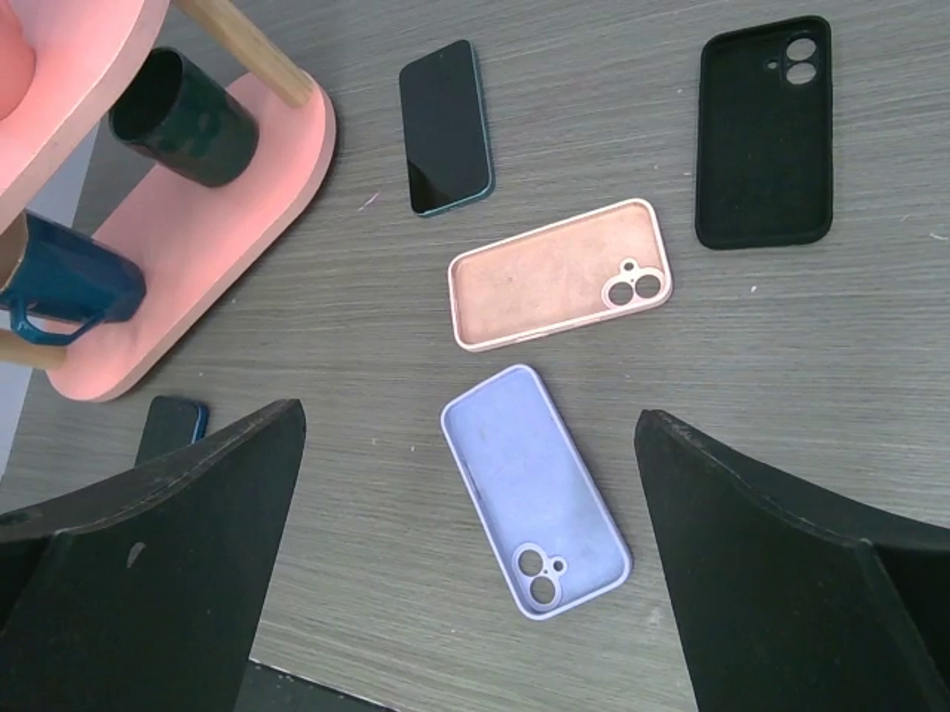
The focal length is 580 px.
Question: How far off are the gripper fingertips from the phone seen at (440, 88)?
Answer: 40.8 centimetres.

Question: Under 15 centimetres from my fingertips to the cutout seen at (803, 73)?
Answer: No.

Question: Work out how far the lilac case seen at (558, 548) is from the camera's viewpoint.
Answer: 35.9 centimetres.

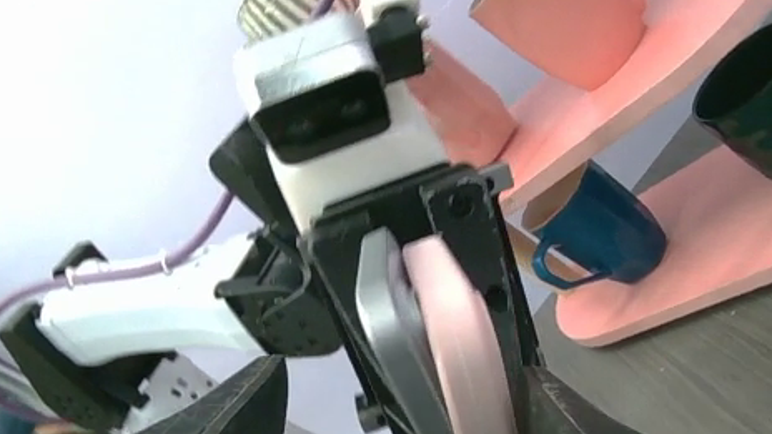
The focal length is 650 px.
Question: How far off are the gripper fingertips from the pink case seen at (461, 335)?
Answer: 3.0 centimetres.

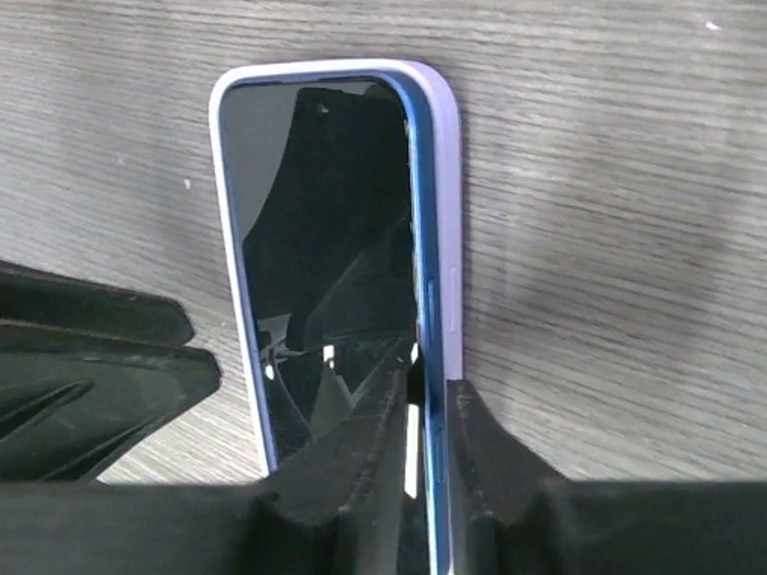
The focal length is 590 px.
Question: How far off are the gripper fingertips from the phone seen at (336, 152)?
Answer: 6.3 centimetres.

